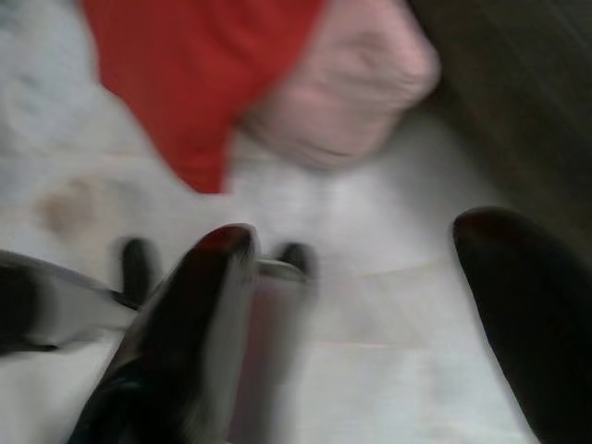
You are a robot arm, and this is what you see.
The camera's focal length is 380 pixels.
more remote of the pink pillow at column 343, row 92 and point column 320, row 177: point column 320, row 177
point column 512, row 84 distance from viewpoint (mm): 268
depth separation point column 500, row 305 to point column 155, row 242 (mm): 572
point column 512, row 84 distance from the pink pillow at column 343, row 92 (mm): 144
